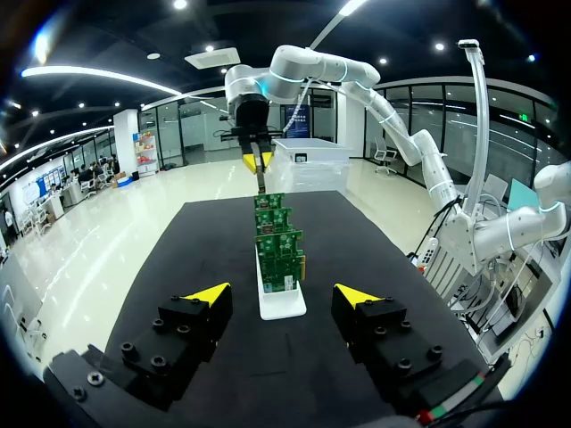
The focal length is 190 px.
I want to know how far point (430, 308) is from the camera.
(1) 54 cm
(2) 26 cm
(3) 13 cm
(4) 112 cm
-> (2) 26 cm
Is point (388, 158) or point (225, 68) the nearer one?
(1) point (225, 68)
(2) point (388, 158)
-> (1) point (225, 68)
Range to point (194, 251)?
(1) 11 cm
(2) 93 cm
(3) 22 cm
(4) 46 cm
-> (4) 46 cm
